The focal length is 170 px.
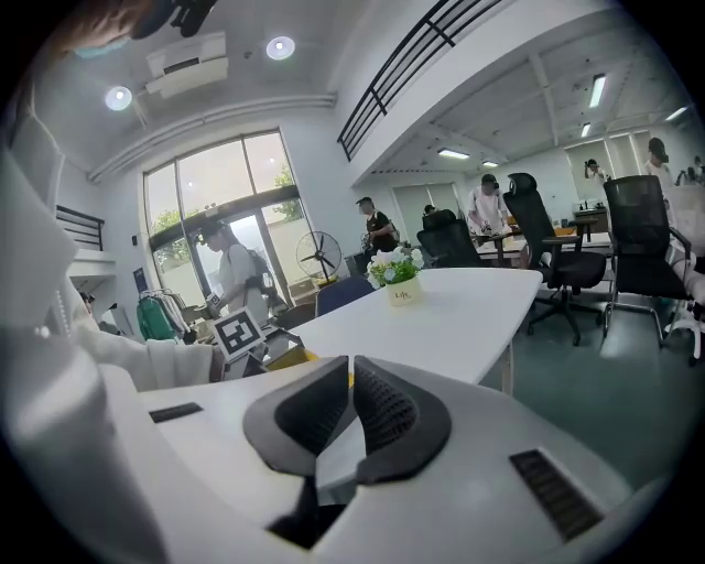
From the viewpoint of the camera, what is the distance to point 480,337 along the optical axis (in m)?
0.264

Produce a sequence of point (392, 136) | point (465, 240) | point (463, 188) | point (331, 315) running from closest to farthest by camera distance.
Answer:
point (331, 315), point (465, 240), point (392, 136), point (463, 188)

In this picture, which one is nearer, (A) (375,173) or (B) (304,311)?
(B) (304,311)

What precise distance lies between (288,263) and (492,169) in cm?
674.1

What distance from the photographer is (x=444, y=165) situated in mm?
3991

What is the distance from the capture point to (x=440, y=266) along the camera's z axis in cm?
130.8

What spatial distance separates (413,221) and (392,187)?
42.94 inches

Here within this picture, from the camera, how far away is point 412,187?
4.343m

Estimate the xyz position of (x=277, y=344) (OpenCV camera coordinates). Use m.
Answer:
(-0.204, 0.176, 0.406)

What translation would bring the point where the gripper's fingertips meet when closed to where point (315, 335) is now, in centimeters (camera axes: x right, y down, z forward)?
(-11.9, 13.7, 42.5)

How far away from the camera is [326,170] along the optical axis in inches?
133.29

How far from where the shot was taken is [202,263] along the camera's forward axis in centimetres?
276.4

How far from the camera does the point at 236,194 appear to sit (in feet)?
9.541

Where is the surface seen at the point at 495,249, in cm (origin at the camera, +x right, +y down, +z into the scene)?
(163.0, -33.3, 156.7)

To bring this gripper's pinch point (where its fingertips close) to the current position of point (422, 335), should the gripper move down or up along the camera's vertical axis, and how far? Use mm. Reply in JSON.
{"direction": "down", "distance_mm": 74}

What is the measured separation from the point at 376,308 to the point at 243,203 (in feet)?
12.444

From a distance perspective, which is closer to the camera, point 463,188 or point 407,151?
point 407,151

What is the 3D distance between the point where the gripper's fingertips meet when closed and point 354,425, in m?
0.180

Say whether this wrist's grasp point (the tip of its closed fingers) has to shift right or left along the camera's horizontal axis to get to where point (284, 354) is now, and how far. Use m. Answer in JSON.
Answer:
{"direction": "left", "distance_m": 0.149}

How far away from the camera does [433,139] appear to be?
2.510 meters

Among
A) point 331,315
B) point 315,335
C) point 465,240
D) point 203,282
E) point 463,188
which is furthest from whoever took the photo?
point 463,188

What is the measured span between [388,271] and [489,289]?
305 mm

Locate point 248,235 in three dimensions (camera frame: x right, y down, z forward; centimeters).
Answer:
(-219.3, -90.4, 309.5)

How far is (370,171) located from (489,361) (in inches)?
143.73

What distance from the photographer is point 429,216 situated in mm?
1495

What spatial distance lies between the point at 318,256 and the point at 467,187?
6.148m

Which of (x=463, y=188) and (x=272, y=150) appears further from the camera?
(x=463, y=188)
